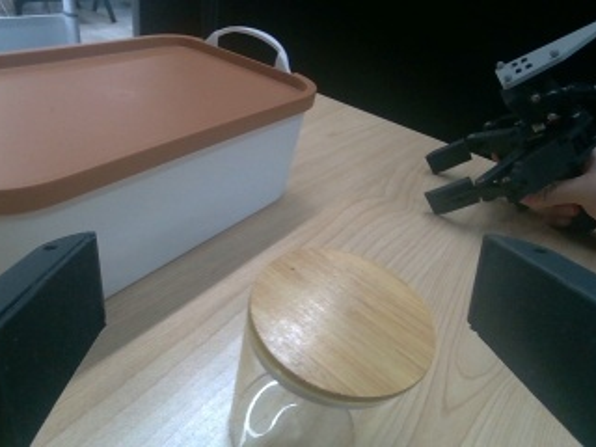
Give your best guess for how wide the round wooden cap seen at (339, 321) is. Answer in a sentence.
I'd put it at 0.06 m.
